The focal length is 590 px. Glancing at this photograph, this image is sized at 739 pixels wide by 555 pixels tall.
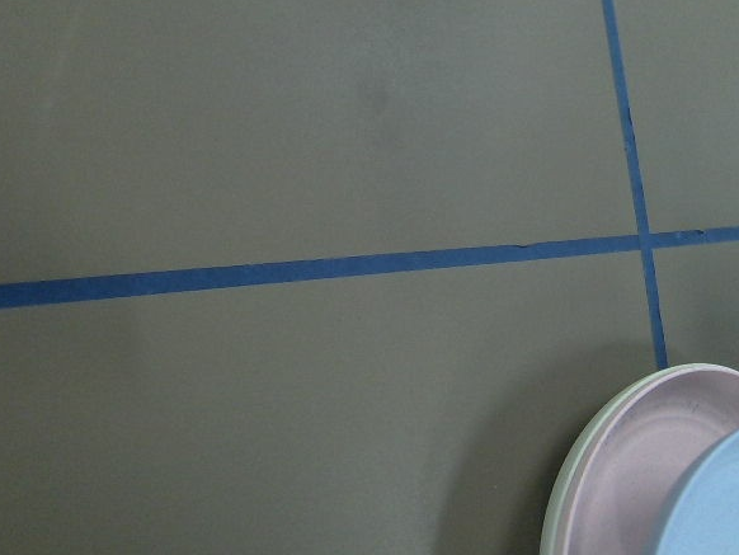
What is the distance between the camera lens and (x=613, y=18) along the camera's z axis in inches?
15.10

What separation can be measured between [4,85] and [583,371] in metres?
0.324

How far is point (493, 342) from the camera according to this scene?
324 millimetres

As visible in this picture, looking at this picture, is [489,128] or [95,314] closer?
[95,314]

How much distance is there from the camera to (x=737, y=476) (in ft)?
1.056

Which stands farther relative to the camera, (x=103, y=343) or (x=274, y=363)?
(x=274, y=363)

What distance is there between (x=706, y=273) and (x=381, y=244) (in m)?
0.237

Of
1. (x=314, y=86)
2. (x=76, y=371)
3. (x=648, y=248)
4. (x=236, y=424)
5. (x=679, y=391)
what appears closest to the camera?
(x=76, y=371)

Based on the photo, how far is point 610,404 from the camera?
0.322 m

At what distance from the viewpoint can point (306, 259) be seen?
0.289 m

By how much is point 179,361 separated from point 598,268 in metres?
0.247

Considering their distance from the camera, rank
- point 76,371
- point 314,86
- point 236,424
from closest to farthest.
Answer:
1. point 76,371
2. point 236,424
3. point 314,86

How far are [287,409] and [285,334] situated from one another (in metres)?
0.035

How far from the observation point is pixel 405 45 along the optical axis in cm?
32.2

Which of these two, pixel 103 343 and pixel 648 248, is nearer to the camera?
pixel 103 343

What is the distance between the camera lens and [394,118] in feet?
1.033

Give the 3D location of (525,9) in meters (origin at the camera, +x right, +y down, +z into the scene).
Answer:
(0.093, -0.161, 0.356)

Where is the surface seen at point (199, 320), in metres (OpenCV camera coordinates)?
(-0.076, 0.019, 0.267)

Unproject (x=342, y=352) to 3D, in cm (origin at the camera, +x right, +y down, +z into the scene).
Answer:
(-1.3, 3.7, 29.1)

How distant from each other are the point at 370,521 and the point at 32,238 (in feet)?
0.653

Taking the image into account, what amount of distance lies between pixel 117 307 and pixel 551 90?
27.2 cm

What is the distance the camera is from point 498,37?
1.136 feet

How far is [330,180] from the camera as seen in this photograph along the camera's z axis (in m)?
0.298
